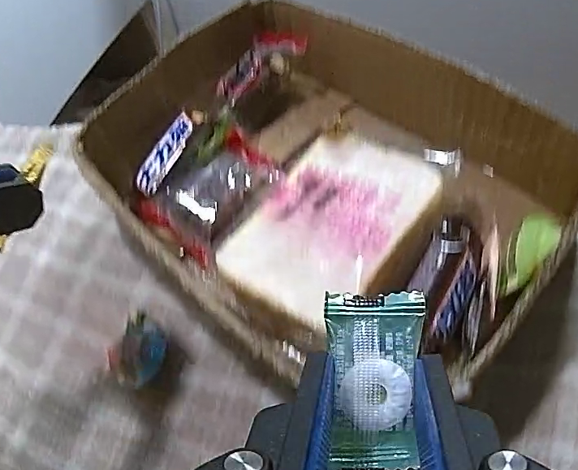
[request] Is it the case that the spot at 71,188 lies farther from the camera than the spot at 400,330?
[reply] yes
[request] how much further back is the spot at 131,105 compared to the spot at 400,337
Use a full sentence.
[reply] Subtracting the depth of the spot at 400,337 from that of the spot at 131,105 gives 18.9 cm.
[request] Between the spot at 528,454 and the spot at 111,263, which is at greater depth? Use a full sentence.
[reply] Seen from the camera, of the spot at 528,454 and the spot at 111,263 the further one is the spot at 111,263.
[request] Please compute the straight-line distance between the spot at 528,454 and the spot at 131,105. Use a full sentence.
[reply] The vector from the spot at 528,454 to the spot at 131,105 has a length of 30.1 cm.
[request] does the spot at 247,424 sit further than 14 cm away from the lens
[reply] yes
